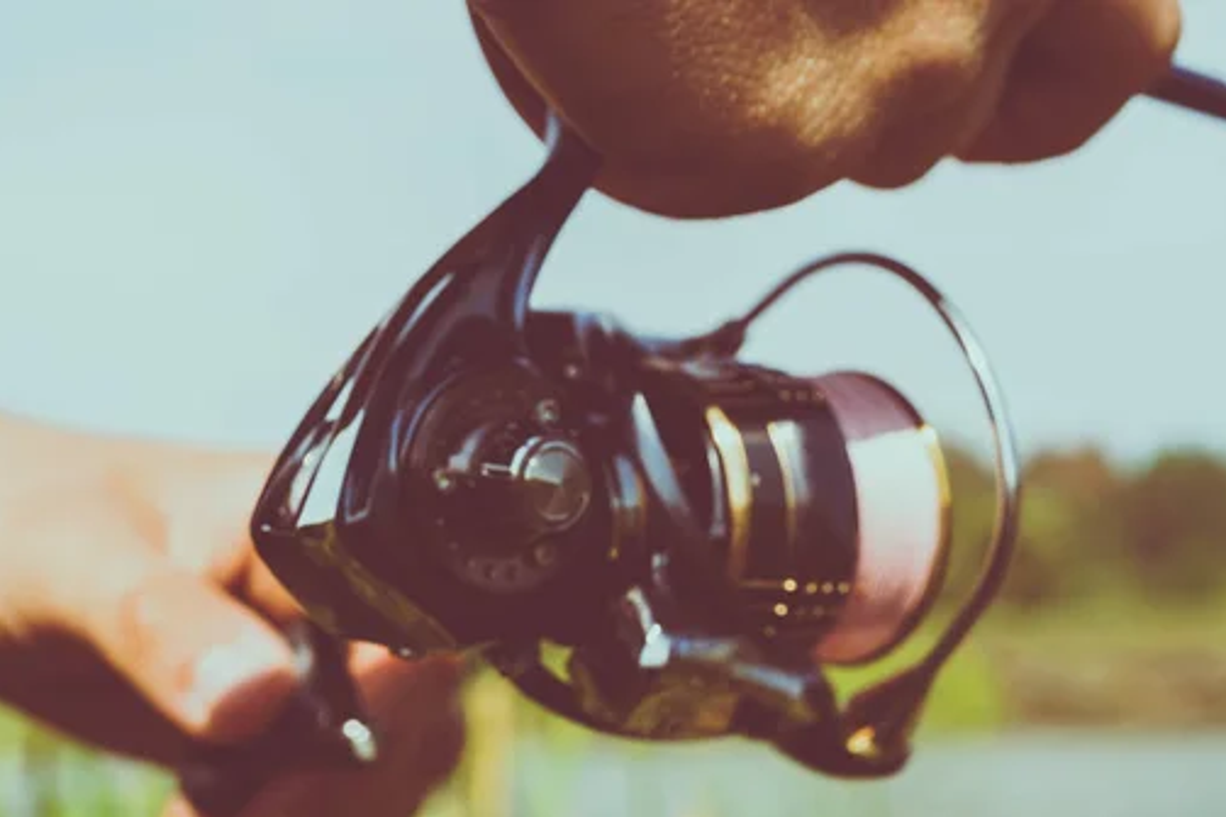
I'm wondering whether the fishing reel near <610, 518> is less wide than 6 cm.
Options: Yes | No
No
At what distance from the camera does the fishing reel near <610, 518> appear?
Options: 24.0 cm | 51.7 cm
51.7 cm
